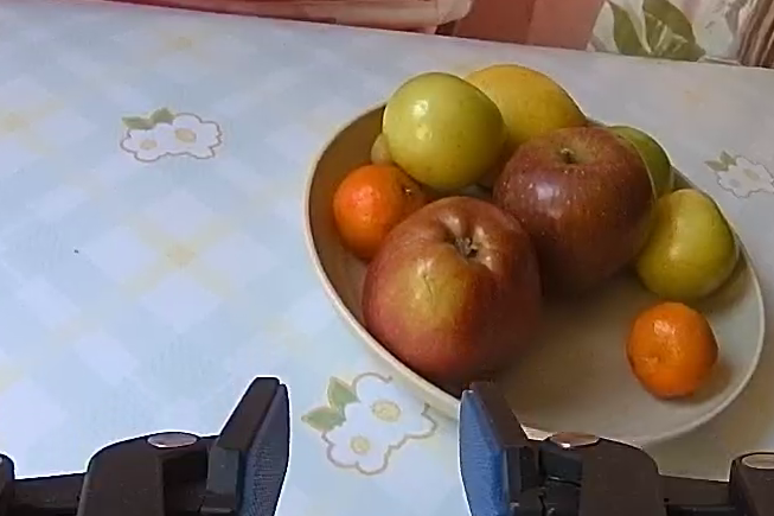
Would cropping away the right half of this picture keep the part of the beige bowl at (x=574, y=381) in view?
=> No
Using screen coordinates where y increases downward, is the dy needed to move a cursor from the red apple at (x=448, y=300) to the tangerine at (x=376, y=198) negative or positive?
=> Negative
